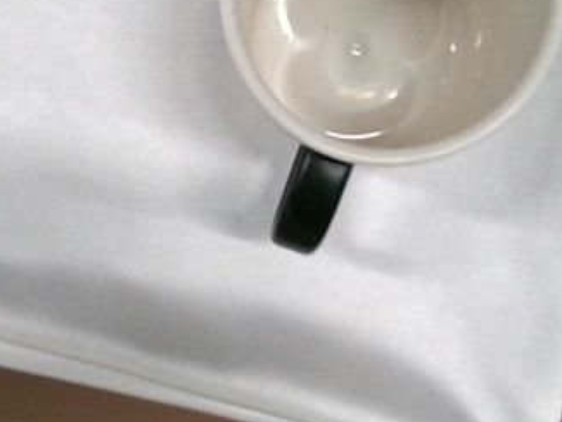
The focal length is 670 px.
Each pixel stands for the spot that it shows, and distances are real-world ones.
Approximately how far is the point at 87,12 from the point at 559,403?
24.1 cm

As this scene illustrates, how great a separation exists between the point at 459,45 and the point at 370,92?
37mm

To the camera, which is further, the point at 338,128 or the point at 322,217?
the point at 338,128

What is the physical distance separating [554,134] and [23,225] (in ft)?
0.692

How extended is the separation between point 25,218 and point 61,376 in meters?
0.066

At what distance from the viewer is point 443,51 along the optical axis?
0.264m

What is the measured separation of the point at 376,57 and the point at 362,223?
0.065 meters

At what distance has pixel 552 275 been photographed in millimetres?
265

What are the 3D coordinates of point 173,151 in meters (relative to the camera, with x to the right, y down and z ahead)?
(-0.043, -0.024, 0.264)

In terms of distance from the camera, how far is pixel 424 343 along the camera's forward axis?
264 millimetres

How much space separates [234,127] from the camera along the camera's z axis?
265 mm

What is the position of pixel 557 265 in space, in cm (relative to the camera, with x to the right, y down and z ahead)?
(10.6, 2.1, 26.5)

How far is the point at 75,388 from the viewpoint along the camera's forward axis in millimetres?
274

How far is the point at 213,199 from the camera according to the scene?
26.4 cm

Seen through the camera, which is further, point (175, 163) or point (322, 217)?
point (175, 163)

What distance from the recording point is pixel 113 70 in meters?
0.264

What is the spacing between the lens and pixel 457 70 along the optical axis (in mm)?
260

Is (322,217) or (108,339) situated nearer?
(322,217)

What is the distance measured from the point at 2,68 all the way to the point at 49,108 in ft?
0.082

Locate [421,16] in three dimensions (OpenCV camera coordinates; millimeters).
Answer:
(54, -76, 265)

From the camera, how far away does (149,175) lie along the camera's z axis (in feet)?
0.866
